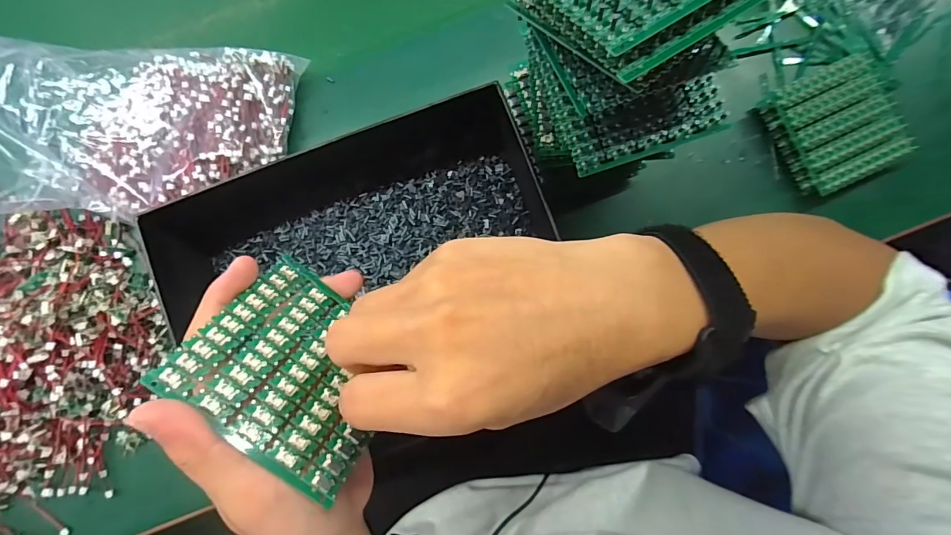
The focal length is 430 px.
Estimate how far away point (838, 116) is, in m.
0.32
